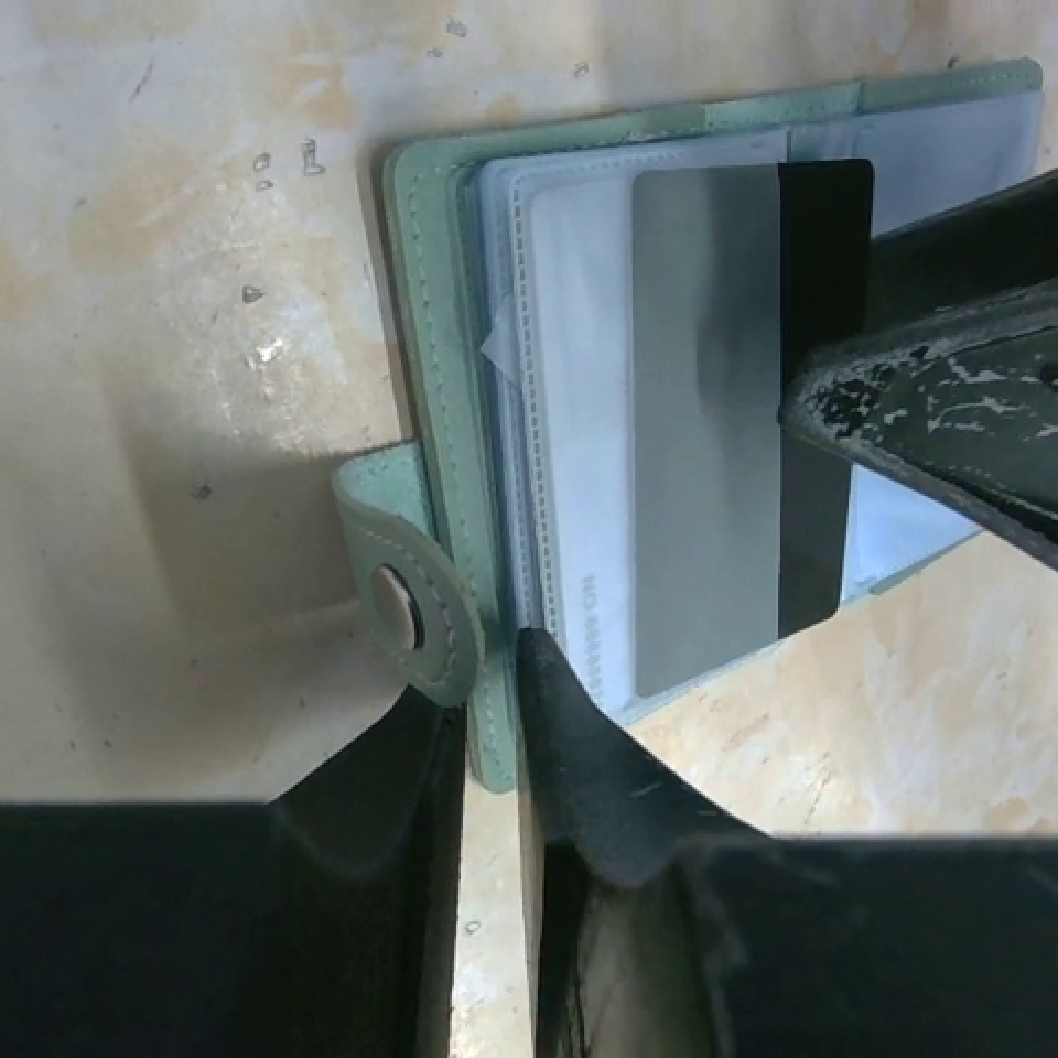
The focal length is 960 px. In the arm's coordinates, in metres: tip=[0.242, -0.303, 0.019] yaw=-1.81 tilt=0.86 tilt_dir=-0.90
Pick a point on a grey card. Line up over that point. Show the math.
Grey card: at (708, 351)
Spot straight below the gripper: (491, 651)
Gap right in the picture ≈ 0.037 m
Gap up in the picture ≈ 0.046 m
Picture right, in the arm's axes = (cos(yaw), sin(yaw)) = (cos(-1.81), sin(-1.81)) = (-0.237, -0.972)
Picture up, in the arm's axes = (-sin(yaw), cos(yaw)) = (0.972, -0.237)
Move = gap right * picture right + gap up * picture up = 0.037 * (-0.237, -0.972) + 0.046 * (0.972, -0.237) = (0.036, -0.047) m
Target = tip + move = (0.242, -0.303) + (0.036, -0.047) = (0.278, -0.350) m
Distance to move = sqrt(0.036^2 + (-0.047)^2) = 0.059 m
Lined up already (within 0.02 m)? 0.059 >= 0.02, so no
